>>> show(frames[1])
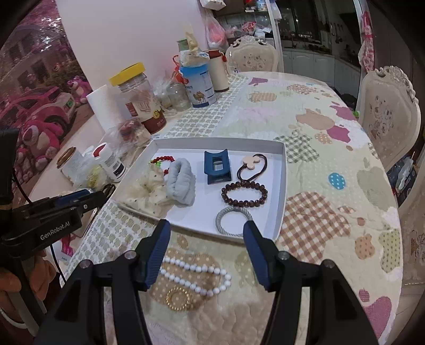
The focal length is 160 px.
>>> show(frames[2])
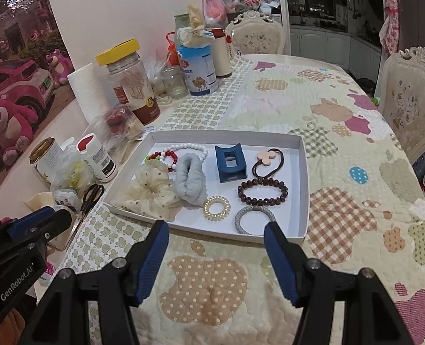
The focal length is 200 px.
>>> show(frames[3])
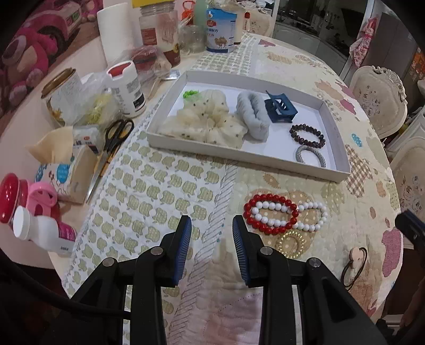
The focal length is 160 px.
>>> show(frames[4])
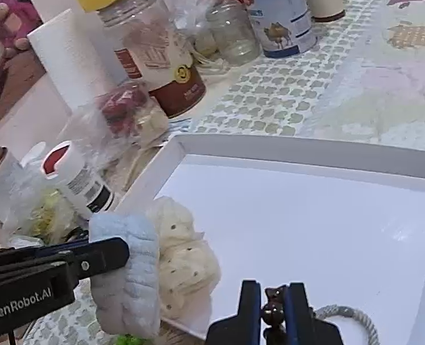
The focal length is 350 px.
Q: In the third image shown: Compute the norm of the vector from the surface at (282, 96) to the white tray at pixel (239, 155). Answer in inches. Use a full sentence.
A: From the surface at (282, 96) to the white tray at pixel (239, 155) it is 7.2 in.
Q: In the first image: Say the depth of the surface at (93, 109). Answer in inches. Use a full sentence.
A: The scene depth at the surface at (93, 109) is 16.0 in.
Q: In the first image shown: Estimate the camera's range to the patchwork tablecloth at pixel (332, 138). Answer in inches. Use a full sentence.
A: Looking through the camera, the patchwork tablecloth at pixel (332, 138) is about 12.2 in away.
